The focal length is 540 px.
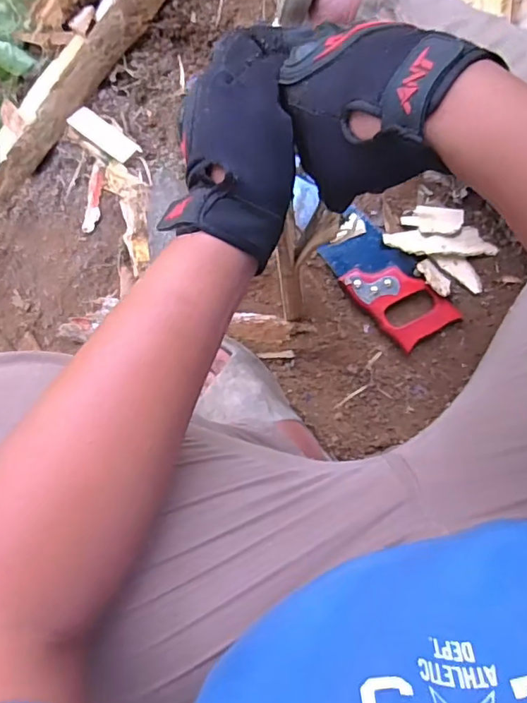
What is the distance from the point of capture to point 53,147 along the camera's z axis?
34.05 inches

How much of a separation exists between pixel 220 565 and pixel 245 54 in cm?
32.7

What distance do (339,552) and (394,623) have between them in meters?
0.102

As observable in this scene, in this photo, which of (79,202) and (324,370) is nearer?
(324,370)

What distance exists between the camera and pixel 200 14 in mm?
794

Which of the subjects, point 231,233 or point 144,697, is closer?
point 231,233

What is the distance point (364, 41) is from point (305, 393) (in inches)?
18.98

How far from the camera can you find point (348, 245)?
27.62 inches

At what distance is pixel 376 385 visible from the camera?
705mm

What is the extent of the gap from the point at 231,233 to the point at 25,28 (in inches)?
33.65

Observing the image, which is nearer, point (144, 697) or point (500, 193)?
point (500, 193)

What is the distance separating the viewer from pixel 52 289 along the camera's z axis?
2.769 ft

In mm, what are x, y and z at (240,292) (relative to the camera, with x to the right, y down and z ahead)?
(-13, -36, 330)

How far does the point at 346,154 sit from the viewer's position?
0.287m

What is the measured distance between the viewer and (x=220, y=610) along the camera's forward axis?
35.4 cm

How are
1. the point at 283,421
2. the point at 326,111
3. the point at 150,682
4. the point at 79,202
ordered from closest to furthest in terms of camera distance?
the point at 326,111 < the point at 150,682 < the point at 283,421 < the point at 79,202

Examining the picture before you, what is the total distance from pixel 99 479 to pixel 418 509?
225 millimetres

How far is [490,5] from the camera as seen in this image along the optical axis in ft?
2.215

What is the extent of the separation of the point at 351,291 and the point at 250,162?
0.417 m

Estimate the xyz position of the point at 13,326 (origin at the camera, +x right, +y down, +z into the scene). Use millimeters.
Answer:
(-401, -41, 898)

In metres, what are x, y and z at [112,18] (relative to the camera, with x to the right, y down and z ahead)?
(-0.213, -0.473, 0.777)

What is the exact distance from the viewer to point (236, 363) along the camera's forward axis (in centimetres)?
68.9

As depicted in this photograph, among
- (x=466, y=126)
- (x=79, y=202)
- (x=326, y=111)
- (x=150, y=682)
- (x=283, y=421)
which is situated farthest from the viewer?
(x=79, y=202)
